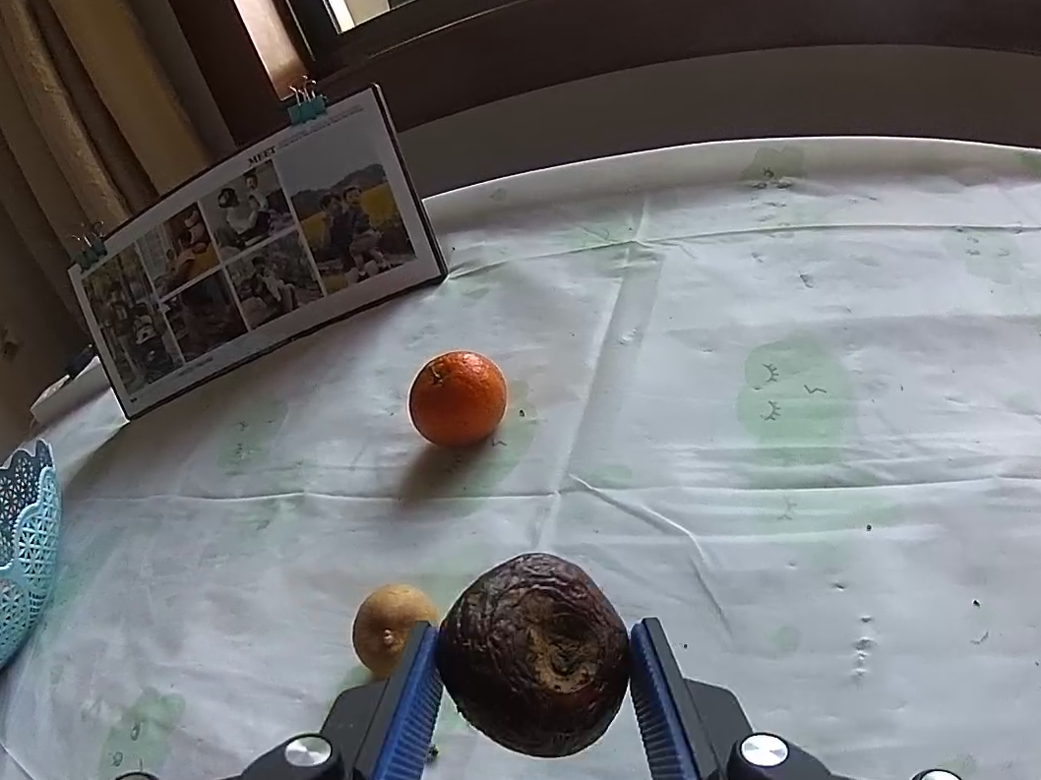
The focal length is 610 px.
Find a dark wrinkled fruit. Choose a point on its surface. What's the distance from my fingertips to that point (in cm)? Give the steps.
Where the fingertips would meet: pixel (540, 648), depth ≈ 12.9 cm
Dark wrinkled fruit: pixel (534, 665), depth ≈ 10.5 cm
Forward = object depth - fingertip depth = 10.5 - 12.9 = -2.4 cm
Right of the fingertips ≈ -0.1 cm
Down from the fingertips ≈ -0.4 cm
Total distance = sqrt(forward^2 + right^2 + down^2) = sqrt((-2.4)^2 + (-0.1)^2 + (-0.4)^2) = 2.4 cm
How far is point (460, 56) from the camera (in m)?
0.59
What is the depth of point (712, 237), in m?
0.30
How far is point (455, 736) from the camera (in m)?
0.15
